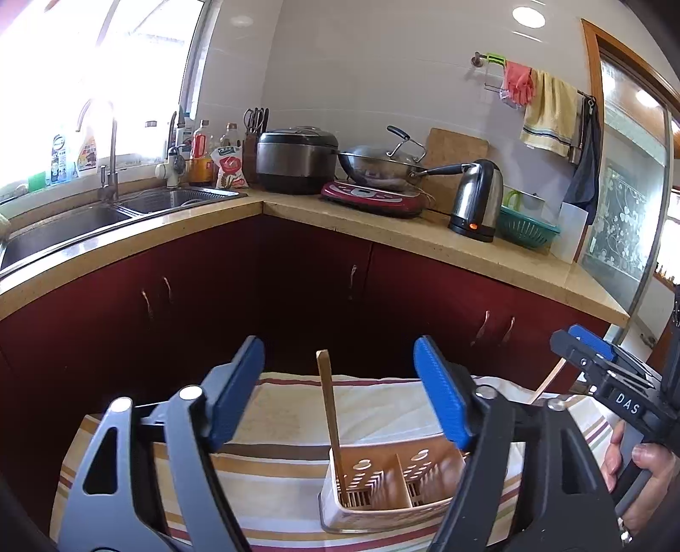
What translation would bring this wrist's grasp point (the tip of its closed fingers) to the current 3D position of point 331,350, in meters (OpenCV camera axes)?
(-0.027, 0.215, 0.698)

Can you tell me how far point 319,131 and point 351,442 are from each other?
3.187 feet

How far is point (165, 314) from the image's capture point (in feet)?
1.679

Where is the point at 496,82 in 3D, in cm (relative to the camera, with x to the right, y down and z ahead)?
(67.7, -83.0, 74.7)

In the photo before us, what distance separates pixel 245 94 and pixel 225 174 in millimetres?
674

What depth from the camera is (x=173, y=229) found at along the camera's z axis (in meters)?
0.478

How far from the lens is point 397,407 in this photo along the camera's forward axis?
0.397 meters

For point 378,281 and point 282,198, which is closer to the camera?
point 378,281

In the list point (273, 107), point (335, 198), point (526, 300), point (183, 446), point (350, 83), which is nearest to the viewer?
point (183, 446)

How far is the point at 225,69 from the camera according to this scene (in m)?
0.926

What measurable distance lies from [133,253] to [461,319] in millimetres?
759

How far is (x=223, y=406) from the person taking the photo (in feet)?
0.229

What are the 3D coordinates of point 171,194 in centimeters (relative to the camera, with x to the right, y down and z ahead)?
(-65.4, -30.8, 82.6)

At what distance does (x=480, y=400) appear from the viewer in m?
0.068

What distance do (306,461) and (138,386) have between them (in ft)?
1.537

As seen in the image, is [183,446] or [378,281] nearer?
[183,446]

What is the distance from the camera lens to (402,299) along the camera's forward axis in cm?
66.5

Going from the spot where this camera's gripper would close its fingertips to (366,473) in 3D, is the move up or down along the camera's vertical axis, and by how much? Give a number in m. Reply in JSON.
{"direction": "down", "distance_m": 0.164}

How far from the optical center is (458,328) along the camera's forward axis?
0.619 meters

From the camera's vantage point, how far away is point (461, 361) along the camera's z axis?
0.644 metres

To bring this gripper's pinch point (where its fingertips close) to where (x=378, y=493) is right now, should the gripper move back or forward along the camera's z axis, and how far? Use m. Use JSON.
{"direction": "forward", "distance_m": 0.077}

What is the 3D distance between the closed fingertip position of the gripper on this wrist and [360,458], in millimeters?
135

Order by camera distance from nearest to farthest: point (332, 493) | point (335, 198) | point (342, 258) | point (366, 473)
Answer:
point (332, 493)
point (366, 473)
point (342, 258)
point (335, 198)

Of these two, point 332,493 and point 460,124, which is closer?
point 332,493

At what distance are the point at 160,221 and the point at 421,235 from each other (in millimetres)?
616

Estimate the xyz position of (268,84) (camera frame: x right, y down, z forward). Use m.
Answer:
(-0.420, -1.112, 1.198)

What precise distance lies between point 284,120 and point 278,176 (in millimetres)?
660
